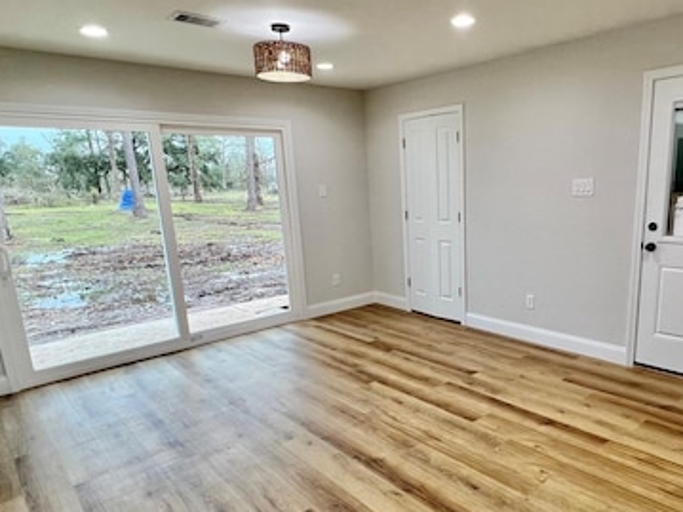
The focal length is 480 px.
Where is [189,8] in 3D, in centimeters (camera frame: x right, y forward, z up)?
(-81, 303, 139)

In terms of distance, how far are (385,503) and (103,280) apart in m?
3.27

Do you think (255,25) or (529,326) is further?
(529,326)

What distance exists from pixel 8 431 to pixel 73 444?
0.56m

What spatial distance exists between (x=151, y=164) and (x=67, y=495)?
2.73 metres

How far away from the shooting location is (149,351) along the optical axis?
4.51 meters

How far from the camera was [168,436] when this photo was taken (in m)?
2.99

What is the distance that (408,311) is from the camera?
5.38m

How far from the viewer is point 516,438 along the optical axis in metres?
2.48

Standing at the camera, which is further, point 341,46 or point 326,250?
point 326,250

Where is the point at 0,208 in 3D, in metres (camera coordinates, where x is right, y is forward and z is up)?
(-2.33, 3.93, 0.31)

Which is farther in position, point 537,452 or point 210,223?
point 210,223

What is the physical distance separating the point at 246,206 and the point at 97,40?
1798 millimetres

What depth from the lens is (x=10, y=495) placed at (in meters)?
2.59

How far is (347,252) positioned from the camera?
18.4 ft

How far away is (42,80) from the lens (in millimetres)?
4003

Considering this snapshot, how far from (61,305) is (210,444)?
7.02 feet

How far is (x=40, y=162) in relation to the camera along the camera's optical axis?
4.11m

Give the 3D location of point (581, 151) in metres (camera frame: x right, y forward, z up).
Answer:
(1.86, 3.43, 0.80)

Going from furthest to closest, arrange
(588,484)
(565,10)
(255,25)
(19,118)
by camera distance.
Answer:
(19,118) → (255,25) → (565,10) → (588,484)

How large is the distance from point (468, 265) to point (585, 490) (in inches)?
108

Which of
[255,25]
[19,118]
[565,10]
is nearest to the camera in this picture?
[565,10]

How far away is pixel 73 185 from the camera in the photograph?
4.22 m
